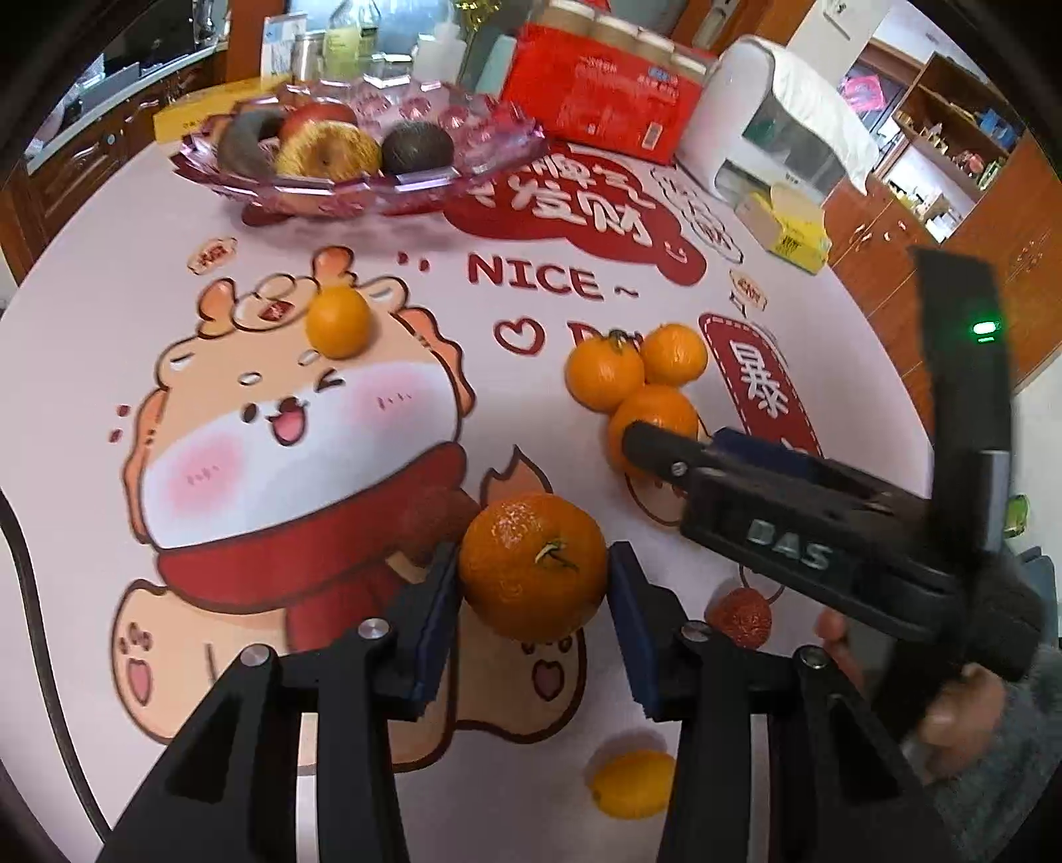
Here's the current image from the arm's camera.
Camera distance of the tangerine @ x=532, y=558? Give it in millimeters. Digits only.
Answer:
105
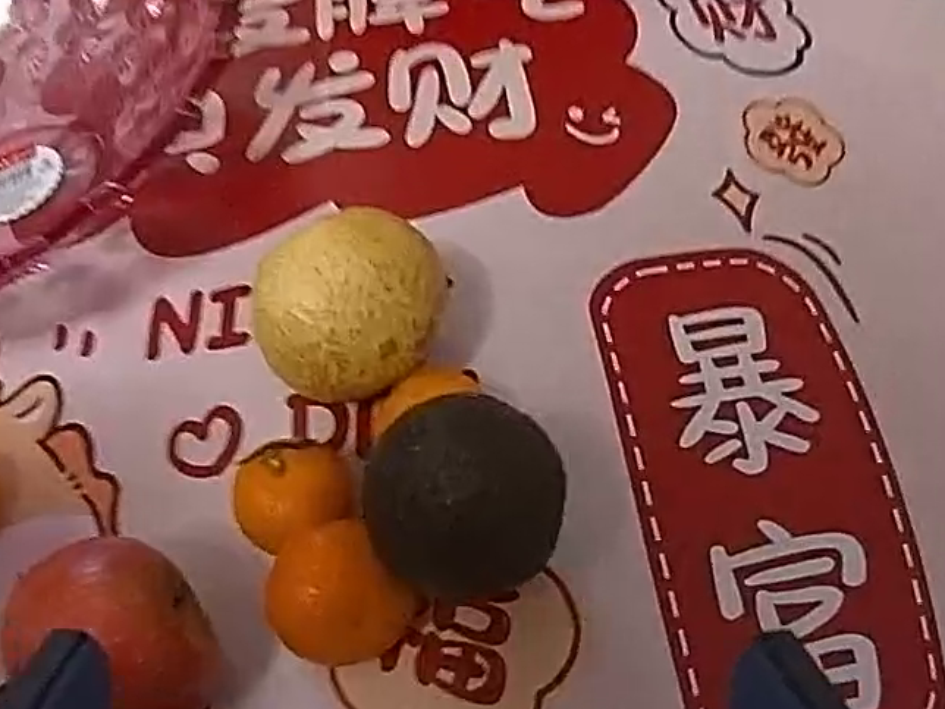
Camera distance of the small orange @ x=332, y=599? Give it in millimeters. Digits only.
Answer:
251
